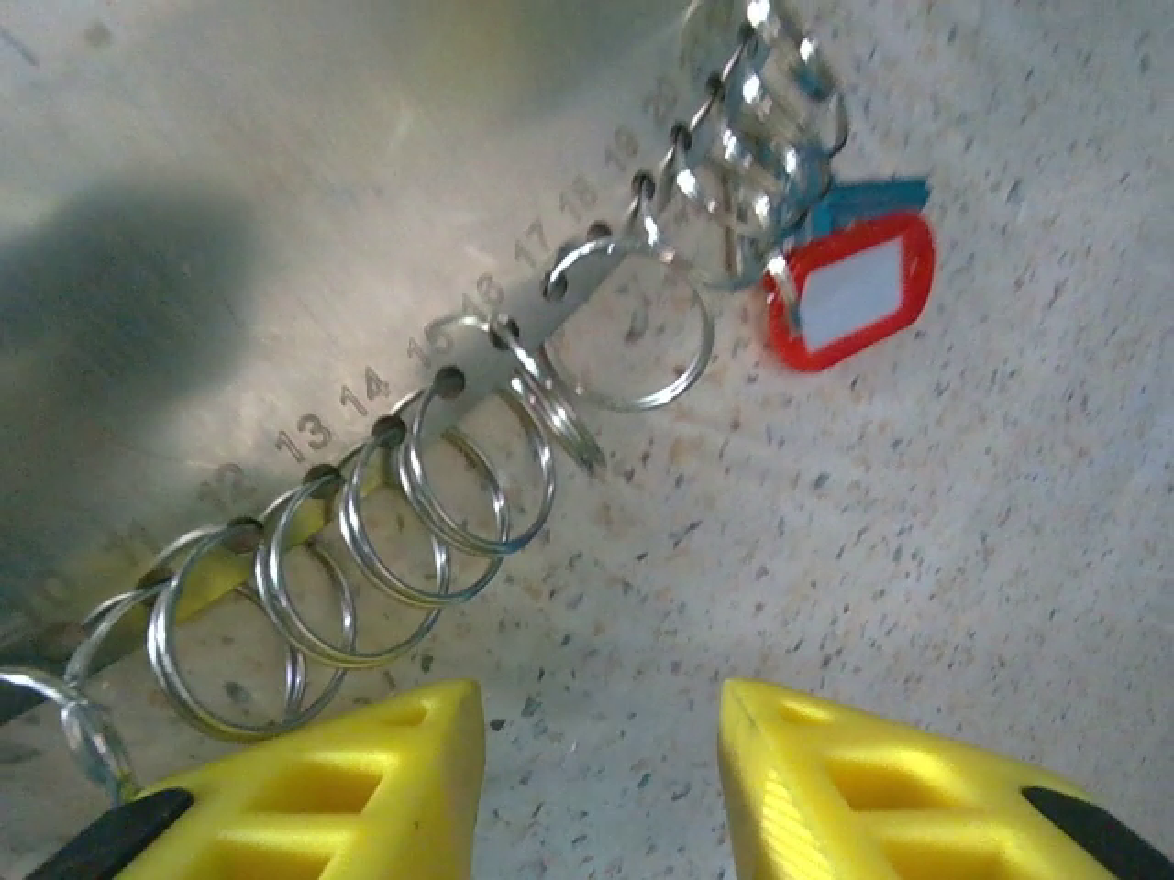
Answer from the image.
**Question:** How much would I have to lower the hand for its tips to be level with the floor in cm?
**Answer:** I'd estimate 1.7 cm.

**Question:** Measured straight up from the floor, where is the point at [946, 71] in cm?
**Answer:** It's 0.0 cm up.

